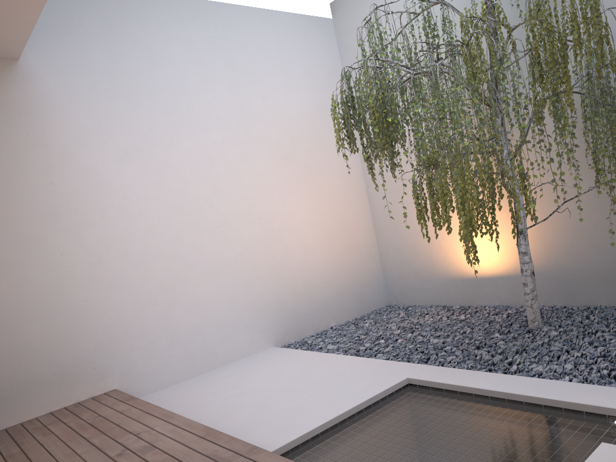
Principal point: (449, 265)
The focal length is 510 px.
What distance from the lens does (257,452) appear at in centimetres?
227

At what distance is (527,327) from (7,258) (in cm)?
370

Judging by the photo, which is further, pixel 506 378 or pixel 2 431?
pixel 2 431

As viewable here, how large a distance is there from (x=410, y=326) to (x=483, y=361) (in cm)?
148

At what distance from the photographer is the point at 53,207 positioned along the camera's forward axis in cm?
364

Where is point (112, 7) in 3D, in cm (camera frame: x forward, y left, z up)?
(396, 268, 202)

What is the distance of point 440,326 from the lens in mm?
4474

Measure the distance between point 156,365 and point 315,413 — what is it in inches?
77.2

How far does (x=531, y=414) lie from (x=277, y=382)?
2.04 meters

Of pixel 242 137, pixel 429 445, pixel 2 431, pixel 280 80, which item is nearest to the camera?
pixel 429 445

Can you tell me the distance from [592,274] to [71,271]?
396 centimetres

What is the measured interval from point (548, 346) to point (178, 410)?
2.57 m

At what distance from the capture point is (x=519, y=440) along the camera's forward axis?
7.52 feet

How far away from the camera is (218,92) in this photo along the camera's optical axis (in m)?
4.55

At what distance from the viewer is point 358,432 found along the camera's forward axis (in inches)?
106

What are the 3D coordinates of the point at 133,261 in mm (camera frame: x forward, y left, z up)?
(4006, 2508, 30)

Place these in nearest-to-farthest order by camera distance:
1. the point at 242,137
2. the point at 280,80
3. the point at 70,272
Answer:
the point at 70,272
the point at 242,137
the point at 280,80

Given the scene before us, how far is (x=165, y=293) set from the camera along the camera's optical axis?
417cm

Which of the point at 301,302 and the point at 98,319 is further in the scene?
the point at 301,302

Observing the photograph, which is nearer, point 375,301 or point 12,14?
point 12,14

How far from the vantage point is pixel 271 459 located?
2.17 m

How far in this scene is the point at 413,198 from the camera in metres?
3.27

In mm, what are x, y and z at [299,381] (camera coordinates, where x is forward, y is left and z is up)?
(3616, 1060, -833)
